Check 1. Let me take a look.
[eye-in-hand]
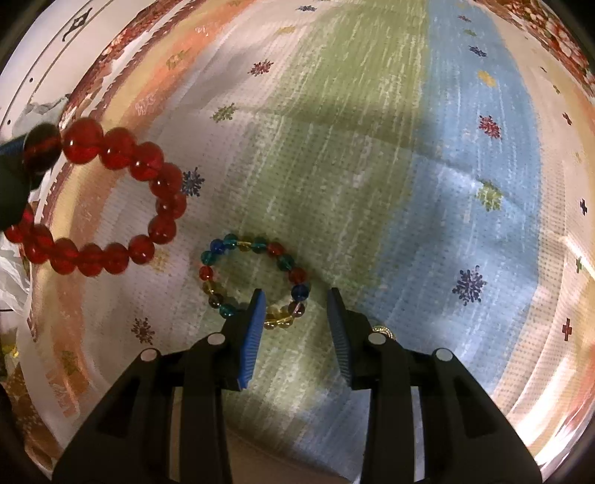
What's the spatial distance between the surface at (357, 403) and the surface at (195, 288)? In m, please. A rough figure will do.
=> 0.12
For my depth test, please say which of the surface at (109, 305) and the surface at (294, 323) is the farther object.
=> surface at (109, 305)
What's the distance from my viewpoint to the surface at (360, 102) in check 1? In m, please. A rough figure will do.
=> 0.13
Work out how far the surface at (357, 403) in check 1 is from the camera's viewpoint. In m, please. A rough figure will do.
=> 0.11
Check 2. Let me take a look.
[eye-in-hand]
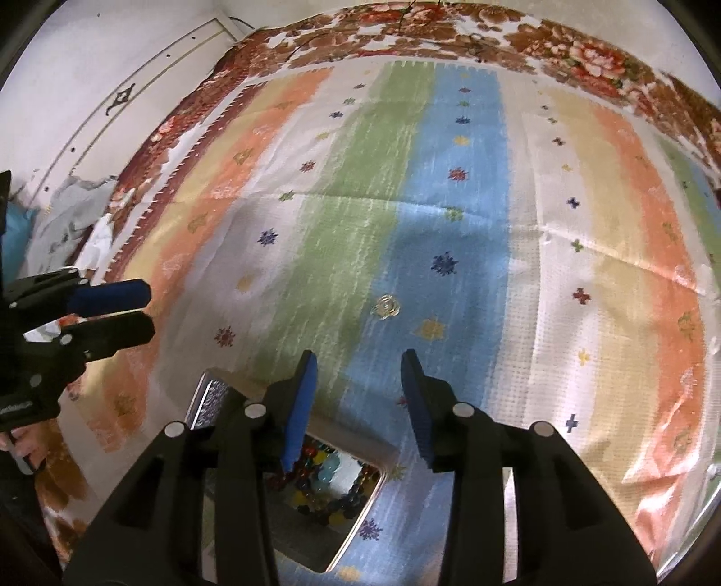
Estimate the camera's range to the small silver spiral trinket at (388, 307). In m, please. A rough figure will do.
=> 0.24
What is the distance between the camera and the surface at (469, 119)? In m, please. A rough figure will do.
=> 0.31
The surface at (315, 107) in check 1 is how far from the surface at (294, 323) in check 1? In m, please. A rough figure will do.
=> 0.14
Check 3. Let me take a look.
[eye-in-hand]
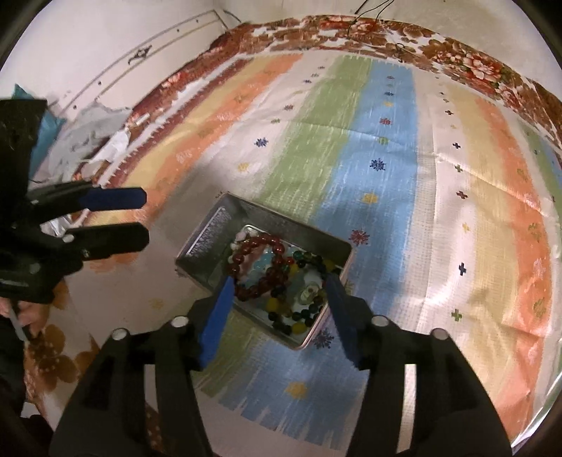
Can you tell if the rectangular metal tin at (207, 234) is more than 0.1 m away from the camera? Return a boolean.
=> true
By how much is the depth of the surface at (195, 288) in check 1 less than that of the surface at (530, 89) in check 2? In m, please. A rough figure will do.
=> 0.19
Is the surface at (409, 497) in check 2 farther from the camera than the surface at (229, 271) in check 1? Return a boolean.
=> true
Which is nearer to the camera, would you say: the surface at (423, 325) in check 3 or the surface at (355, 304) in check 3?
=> surface at (355, 304) in check 3
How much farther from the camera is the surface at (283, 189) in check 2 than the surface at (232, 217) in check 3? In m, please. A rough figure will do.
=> 0.09
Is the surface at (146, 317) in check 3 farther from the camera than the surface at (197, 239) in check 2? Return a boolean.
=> false
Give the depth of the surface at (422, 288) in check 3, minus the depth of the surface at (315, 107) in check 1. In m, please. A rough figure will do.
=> 0.05
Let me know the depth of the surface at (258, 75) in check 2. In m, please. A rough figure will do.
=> 0.55
